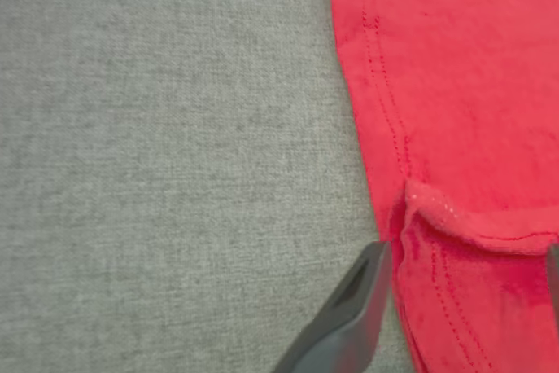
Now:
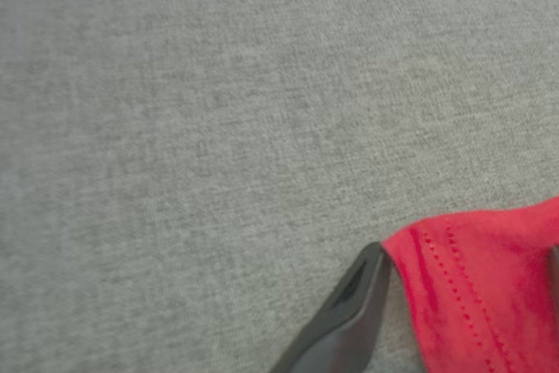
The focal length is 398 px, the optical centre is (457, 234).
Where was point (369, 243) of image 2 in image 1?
moved
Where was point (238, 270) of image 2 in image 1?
[260, 49]
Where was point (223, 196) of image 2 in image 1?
[258, 9]
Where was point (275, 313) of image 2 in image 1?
[279, 76]
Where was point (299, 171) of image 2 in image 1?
[308, 9]
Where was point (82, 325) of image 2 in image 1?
[162, 51]
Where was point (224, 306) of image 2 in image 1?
[249, 65]
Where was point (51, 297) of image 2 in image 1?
[145, 32]
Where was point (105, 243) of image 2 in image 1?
[182, 14]
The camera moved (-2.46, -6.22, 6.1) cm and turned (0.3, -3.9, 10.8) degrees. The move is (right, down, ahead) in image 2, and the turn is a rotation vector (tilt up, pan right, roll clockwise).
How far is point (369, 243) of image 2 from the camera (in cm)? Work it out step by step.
In image 1: it moved, so can't triangulate
Depth by eye ~ 9.8 cm
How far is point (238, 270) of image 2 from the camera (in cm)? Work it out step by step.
In image 1: (260, 49)
Lens distortion: small
With the camera's turn undone = (260, 49) rotated by (-0.3, 3.9, -10.8) degrees = (263, 94)
Disparity in y = 94 - 270 = -176 px
Pixels from centre = 94 - 234 = -140 px
Depth = (focal length * move down - pixels from centre * move ahead) / disparity = (398 * (-6.22) - (-140) * 6.1) / (-176) = (-2475.56 - (-854)) / (-176) = -1621.56 / (-176) = 9.2 cm
